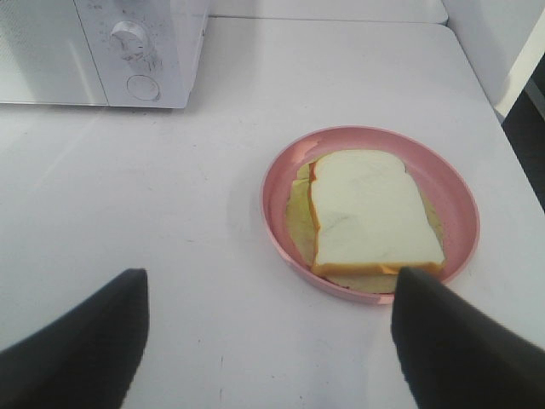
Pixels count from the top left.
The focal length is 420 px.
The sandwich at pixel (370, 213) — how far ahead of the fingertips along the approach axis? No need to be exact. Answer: 24 cm
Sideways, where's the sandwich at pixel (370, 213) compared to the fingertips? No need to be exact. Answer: right: 9 cm
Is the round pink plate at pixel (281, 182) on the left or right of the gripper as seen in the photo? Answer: right
